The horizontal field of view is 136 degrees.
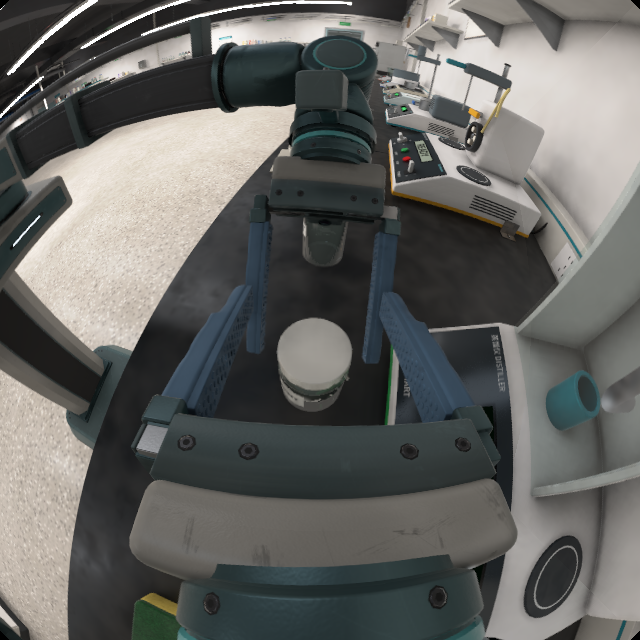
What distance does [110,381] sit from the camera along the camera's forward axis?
84.0 centimetres

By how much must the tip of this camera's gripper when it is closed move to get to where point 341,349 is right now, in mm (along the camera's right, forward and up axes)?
(19, 44, -36)

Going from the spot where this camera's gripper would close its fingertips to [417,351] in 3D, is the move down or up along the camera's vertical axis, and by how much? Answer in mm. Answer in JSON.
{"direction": "down", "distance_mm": 26}

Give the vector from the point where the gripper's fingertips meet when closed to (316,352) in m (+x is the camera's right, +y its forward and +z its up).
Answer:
(-0.001, 0.041, -0.038)

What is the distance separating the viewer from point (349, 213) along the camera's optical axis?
182 mm

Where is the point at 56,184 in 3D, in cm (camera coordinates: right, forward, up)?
(-57.7, 32.8, 29.7)

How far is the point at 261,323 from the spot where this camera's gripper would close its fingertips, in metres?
0.06

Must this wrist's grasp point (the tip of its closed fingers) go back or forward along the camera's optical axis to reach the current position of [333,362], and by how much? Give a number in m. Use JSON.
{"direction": "forward", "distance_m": 0.037}

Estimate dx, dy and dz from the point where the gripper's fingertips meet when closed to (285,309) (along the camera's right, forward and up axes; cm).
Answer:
(-4.1, 16.1, 0.1)

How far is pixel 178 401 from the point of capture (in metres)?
0.07

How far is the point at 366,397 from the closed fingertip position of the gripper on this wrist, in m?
0.15

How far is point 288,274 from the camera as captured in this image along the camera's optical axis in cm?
36.1

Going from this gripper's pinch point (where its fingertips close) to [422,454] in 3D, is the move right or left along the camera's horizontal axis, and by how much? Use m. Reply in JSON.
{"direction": "right", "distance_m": 0.026}

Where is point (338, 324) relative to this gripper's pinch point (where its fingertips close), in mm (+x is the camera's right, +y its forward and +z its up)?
(24, 153, -18)

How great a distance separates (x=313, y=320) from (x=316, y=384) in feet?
0.18

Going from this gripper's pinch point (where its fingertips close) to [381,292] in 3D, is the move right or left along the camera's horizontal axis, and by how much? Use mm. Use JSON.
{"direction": "right", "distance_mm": 46}

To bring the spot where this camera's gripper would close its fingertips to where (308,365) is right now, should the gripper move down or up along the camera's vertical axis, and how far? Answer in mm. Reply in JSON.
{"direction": "down", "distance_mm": 47}

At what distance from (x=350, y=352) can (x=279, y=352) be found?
56mm

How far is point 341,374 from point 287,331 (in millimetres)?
56

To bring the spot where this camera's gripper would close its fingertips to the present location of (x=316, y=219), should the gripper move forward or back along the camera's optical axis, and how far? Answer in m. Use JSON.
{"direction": "forward", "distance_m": 0.050}
